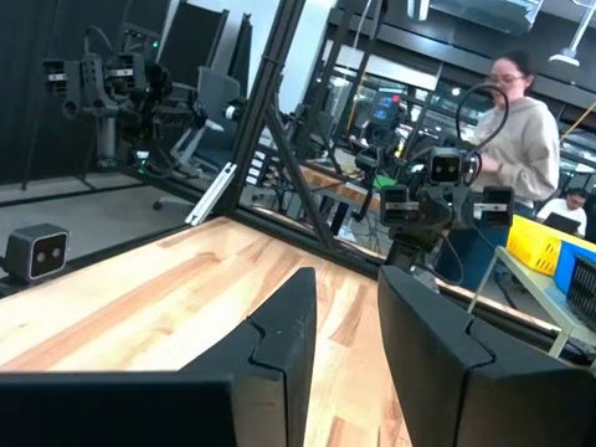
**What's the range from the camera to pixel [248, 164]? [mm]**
824 millimeters

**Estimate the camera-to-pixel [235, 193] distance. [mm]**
836 millimeters

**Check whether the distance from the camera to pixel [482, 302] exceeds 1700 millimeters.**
No

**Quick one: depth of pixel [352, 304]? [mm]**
626 millimeters

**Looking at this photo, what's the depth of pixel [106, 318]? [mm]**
402 millimeters

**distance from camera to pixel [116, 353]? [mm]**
360 millimeters

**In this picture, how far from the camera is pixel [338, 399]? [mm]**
398 millimeters

